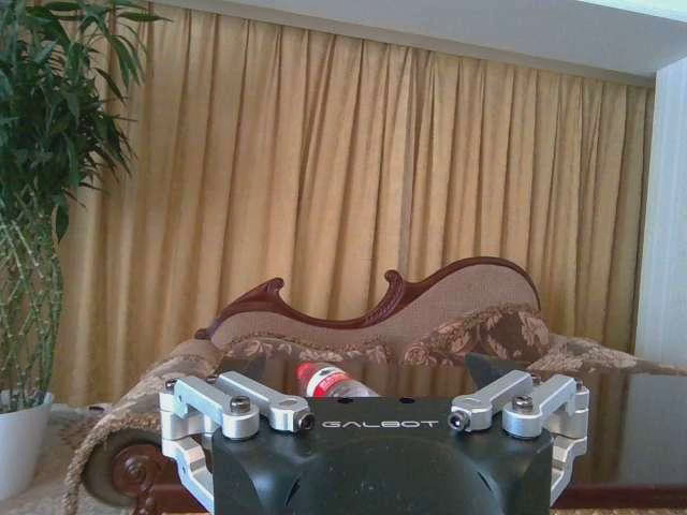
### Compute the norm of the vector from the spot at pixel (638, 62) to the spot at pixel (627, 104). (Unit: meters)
My estimate is 0.54 m.

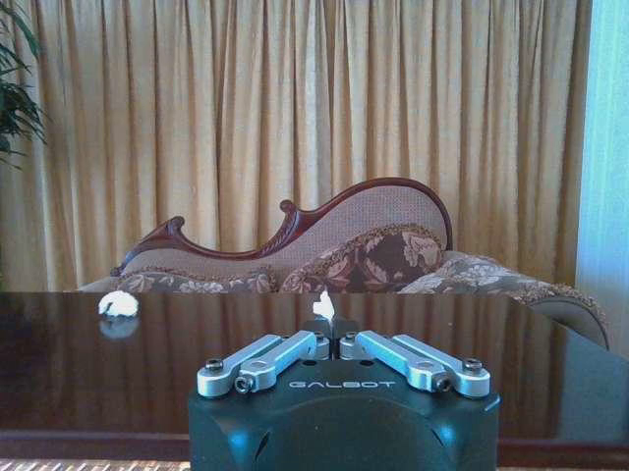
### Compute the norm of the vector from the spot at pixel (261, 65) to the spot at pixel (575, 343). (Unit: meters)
My estimate is 2.31 m.

